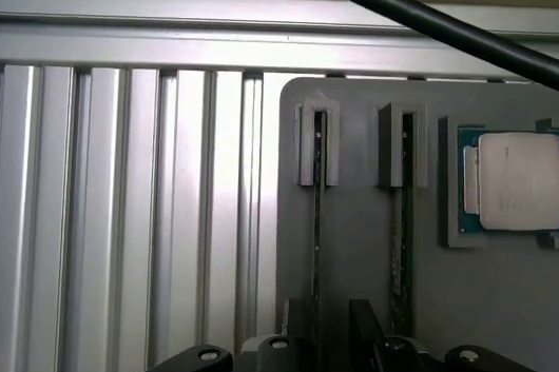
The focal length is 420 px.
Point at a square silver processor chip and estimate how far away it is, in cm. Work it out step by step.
Location: (521, 164)
Edges: (521, 133), (521, 230)
Size in the image = 230 - 133 = 97 px
True size ≈ 4.2 cm
Depth = focal length · true size / size in the image = 420 · 4.2 / 97 = 18.2 cm
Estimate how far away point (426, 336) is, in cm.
18.5
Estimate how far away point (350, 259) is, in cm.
18.7
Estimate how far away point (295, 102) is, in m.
0.191
